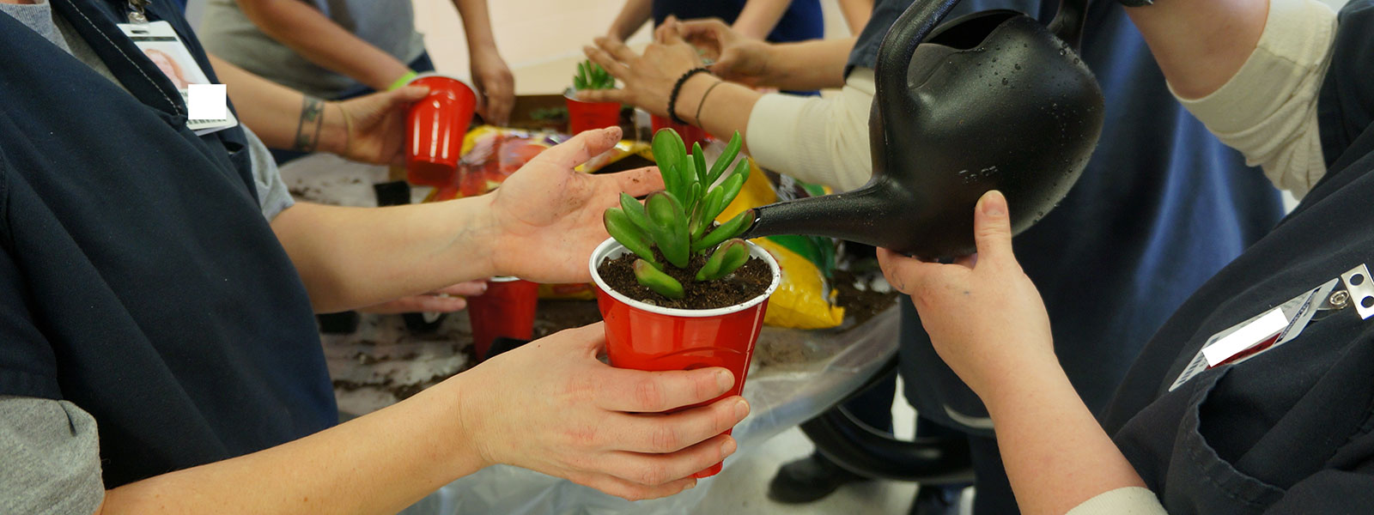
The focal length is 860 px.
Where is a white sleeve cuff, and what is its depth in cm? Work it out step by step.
Position in the image: (817, 134)
Edge pixels: (746, 142), (867, 128)
Apparent size = sqrt((867 - 746)^2 + (142 - 128)^2) = 122 px
Physical size: about 11.2 cm
Distance from the camera = focal length * physical size / apparent size = 860 * 11.2 / 122 = 79.0 cm
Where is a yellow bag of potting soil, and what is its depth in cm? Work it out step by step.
Position in the image: (792, 260)
Edge pixels: (752, 162), (819, 329)
Apparent size = sqrt((819 - 752)^2 + (329 - 162)^2) = 180 px
Physical size: about 17.1 cm
Distance from the camera = focal length * physical size / apparent size = 860 * 17.1 / 180 = 81.7 cm
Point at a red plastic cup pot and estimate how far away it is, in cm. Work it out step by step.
Position in the image: (682, 330)
Edge pixels: (597, 305), (753, 347)
Apparent size = sqrt((753 - 597)^2 + (347 - 305)^2) = 162 px
Physical size: about 9.1 cm
Distance from the camera = focal length * physical size / apparent size = 860 * 9.1 / 162 = 48.3 cm
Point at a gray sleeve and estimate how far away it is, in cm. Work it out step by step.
Position in the image: (267, 178)
Edge pixels: (246, 125), (279, 213)
Apparent size = sqrt((279 - 246)^2 + (213 - 125)^2) = 94 px
Physical size: about 7.9 cm
Distance from the camera = focal length * physical size / apparent size = 860 * 7.9 / 94 = 72.3 cm
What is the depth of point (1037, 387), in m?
0.520
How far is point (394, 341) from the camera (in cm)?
81.9
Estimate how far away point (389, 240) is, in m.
0.724
